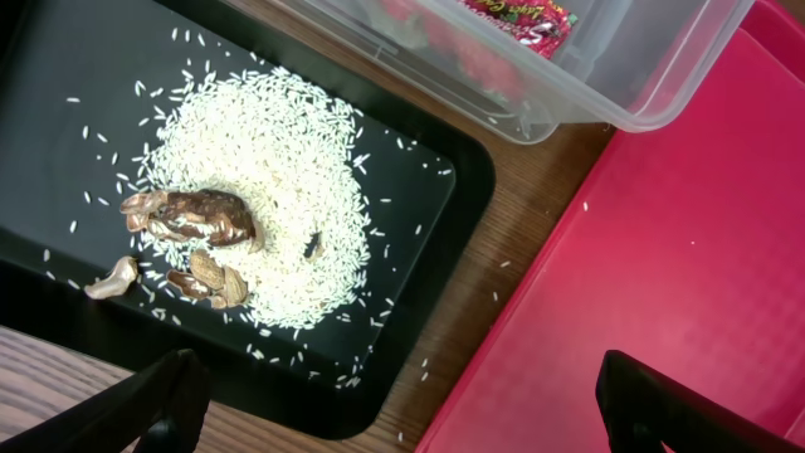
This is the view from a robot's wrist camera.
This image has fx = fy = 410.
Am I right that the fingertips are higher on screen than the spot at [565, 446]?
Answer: yes
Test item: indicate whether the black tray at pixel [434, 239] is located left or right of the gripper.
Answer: right
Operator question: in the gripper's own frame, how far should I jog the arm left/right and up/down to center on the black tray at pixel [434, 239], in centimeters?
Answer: right: 2.0 centimeters / down: 4.7 centimeters
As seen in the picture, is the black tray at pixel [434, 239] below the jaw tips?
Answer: no
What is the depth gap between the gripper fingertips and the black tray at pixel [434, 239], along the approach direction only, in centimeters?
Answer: 15.7 centimeters
